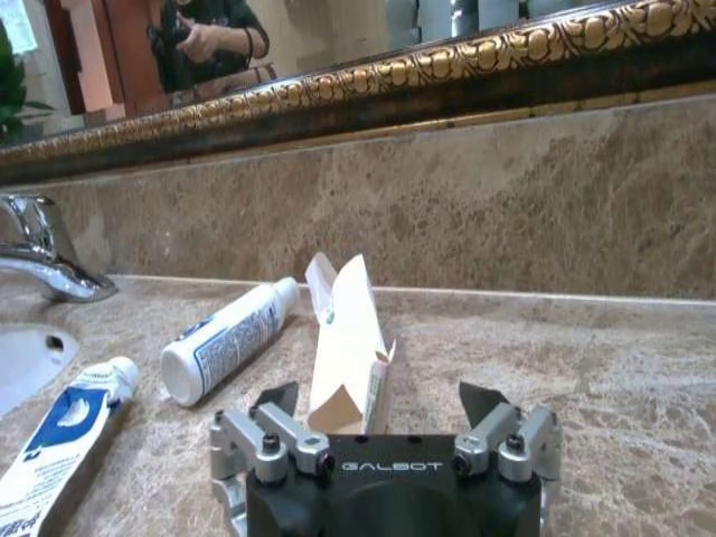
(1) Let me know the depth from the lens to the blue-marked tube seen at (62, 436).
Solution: 22.3 cm.
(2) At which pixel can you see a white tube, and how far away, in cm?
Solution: (229, 336), 28.9 cm
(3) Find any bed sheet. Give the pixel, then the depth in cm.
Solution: I can't spot any bed sheet.
